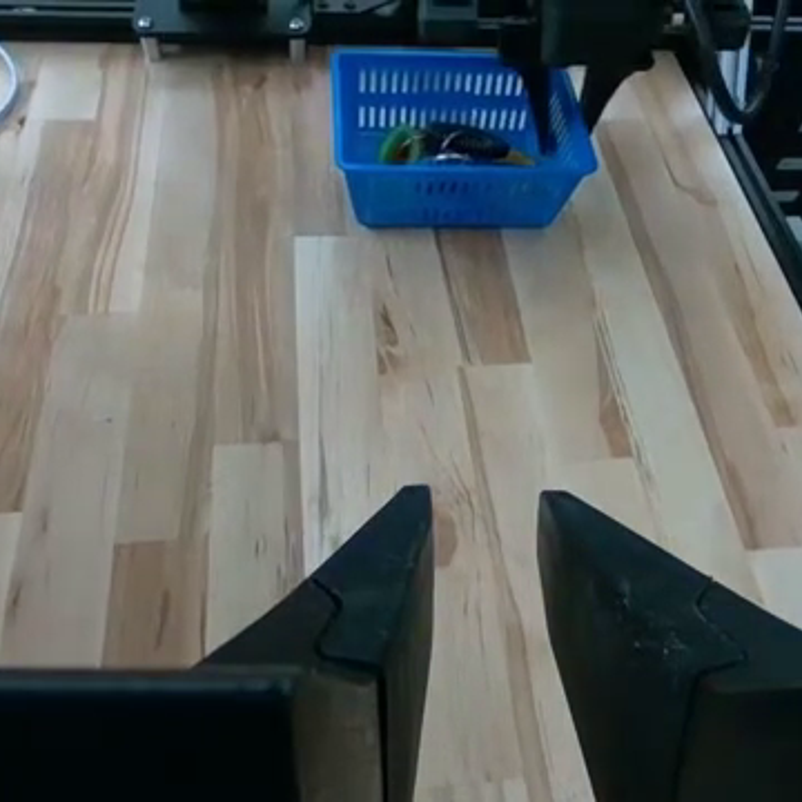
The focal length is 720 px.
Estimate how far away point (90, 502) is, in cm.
34.6
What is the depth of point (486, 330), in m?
0.423
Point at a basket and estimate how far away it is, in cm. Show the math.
Position in the image: (402, 87)
Opposite edges: (337, 138), (589, 138)
Span in the image = 589 - 337 = 252 px
Real span: about 16.8 cm
Distance = focal length * real span / span in the image = 720 * 16.8 / 252 = 48.0 cm
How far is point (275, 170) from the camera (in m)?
0.477
